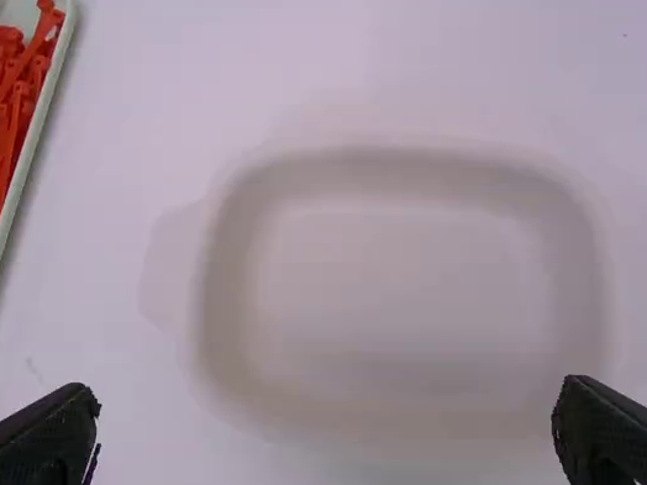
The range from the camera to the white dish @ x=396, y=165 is 25.0 centimeters.
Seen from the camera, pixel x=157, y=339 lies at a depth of 26.5 centimeters.
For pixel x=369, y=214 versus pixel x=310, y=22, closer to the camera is pixel x=369, y=214.
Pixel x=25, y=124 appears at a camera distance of 29.9 centimeters.
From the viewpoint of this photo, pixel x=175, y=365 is 26.0 centimeters away.
